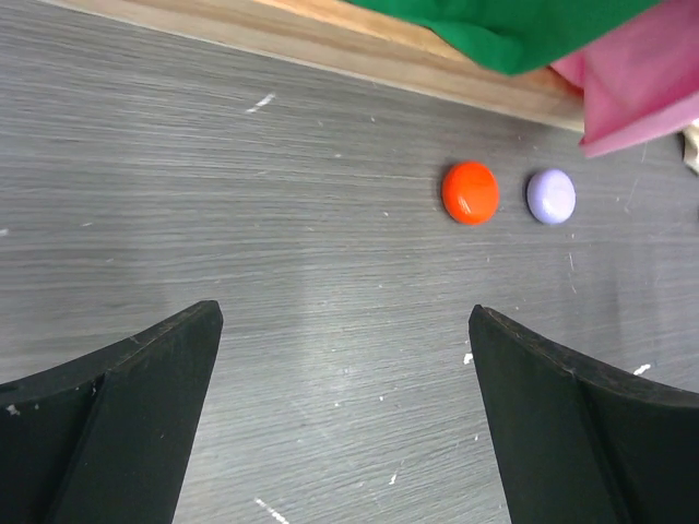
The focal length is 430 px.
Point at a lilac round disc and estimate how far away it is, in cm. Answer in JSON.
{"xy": [549, 190], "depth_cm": 36.5}
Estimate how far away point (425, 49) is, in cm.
27.5
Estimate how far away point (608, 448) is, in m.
0.070
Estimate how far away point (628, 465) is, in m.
0.066
